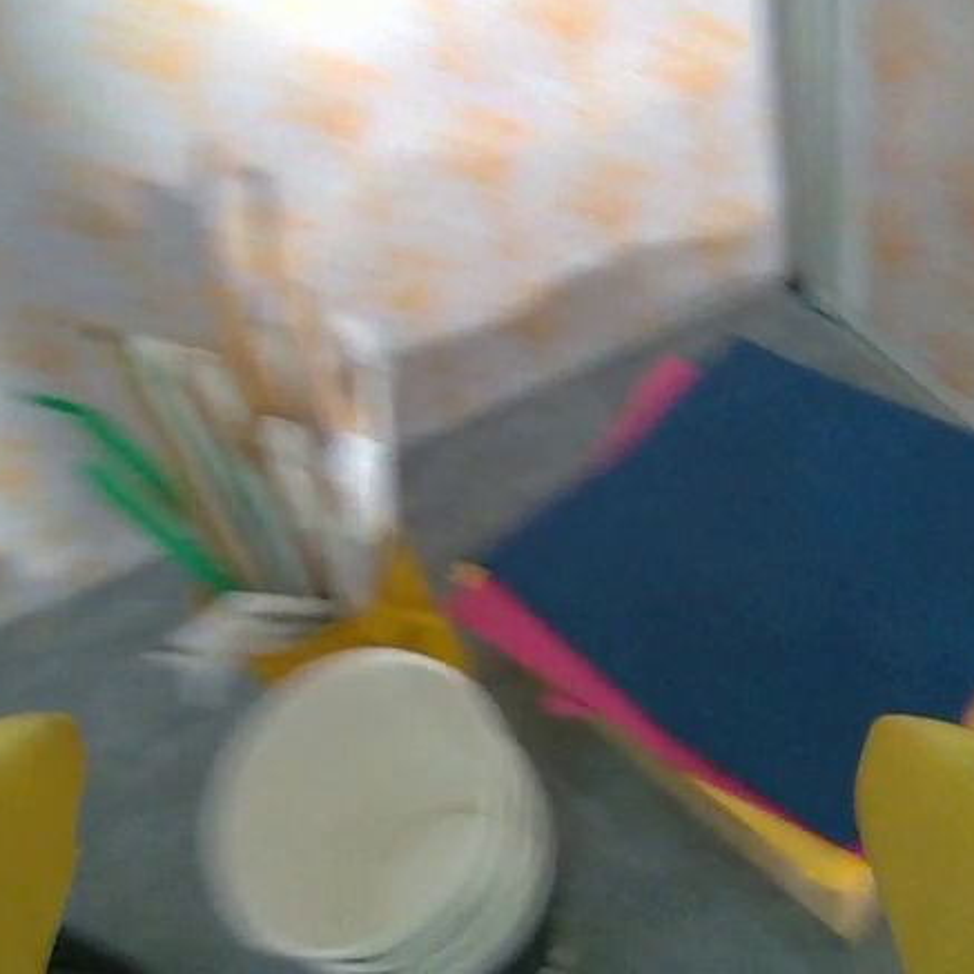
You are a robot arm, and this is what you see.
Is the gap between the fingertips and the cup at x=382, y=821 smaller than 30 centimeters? yes
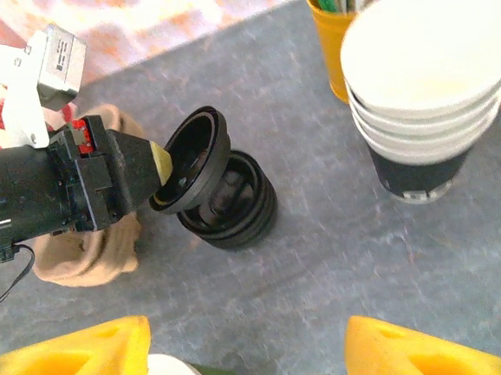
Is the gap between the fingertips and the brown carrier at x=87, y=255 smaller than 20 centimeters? no
